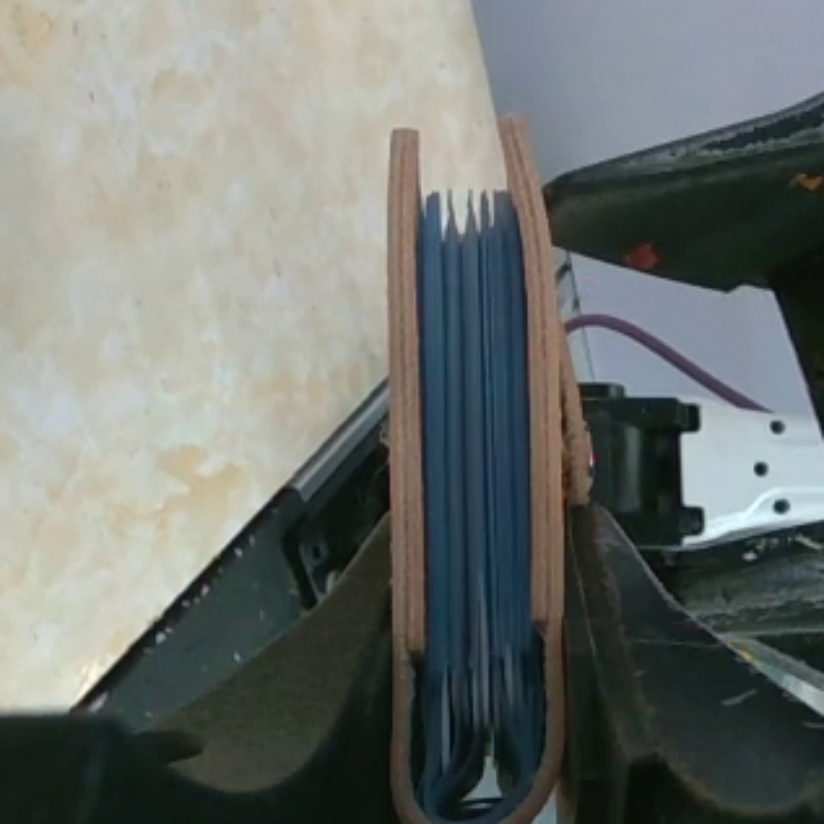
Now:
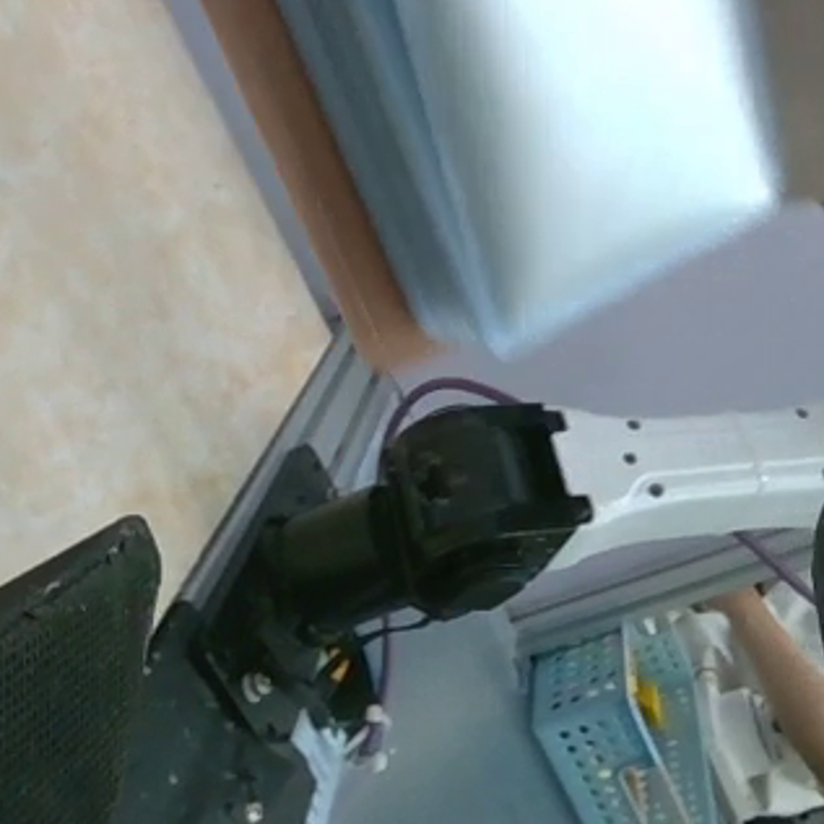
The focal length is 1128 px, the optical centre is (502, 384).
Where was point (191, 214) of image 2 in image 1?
[406, 93]
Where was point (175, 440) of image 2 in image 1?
[326, 328]
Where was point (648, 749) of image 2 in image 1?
hidden
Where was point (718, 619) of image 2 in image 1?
out of view
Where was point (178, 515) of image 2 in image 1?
[310, 403]
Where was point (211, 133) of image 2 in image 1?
[452, 6]
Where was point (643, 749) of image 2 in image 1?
hidden
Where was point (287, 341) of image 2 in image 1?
hidden
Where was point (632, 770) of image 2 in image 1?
hidden
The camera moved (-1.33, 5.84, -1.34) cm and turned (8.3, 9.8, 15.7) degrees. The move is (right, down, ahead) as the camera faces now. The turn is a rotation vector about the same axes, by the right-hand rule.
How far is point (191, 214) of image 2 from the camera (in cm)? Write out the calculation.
Match in image 1: (406, 93)
Lens distortion: small
Without the rotation = (406, 93) rotated by (-8.3, -9.8, -15.7) degrees = (159, 317)
Shift in y = 317 − 214 = 103 px
Pixels from centre = 317 − 384 = -67 px
Depth = (focal length × move down − pixels from centre × move ahead) / shift = (1128 × 5.84 − (-67) × (-1.34)) / 103 = (6587.52 − 89.78) / 103 = 6497.74 / 103 = 63.1 cm
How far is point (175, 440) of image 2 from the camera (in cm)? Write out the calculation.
Match in image 1: (326, 328)
Lens distortion: small
Without the rotation = (326, 328) rotated by (-8.3, -9.8, -15.7) degrees = (135, 571)
Shift in y = 571 − 440 = 131 px
Pixels from centre = 571 − 384 = 187 px
Depth = (focal length × move down − pixels from centre × move ahead) / shift = (1128 × 5.84 − 187 × (-1.34)) / 131 = (6587.52 − (-250.58)) / 131 = 6838.1 / 131 = 52.2 cm
